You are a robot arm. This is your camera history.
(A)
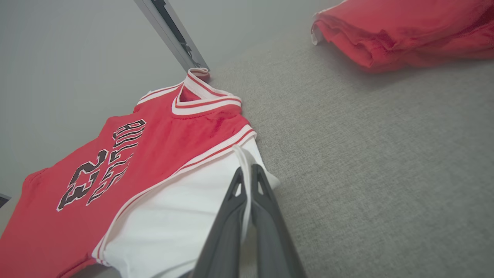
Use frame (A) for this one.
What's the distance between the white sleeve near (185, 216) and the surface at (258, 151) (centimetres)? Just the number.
7.5
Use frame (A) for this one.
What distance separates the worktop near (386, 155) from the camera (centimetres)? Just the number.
12.4
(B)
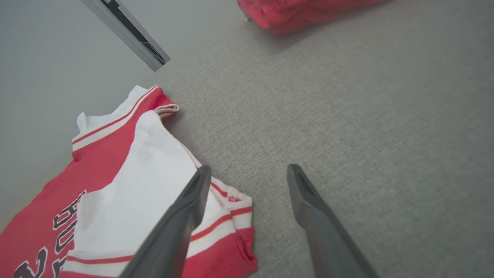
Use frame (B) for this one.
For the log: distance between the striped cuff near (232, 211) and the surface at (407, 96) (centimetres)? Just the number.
12.5
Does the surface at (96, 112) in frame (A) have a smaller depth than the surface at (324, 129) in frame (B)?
no
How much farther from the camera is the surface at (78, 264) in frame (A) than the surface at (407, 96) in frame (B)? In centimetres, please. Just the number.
2.4
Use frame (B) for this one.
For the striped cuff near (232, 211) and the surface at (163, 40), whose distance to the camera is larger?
surface at (163, 40)
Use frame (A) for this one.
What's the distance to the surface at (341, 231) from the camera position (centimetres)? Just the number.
10.6
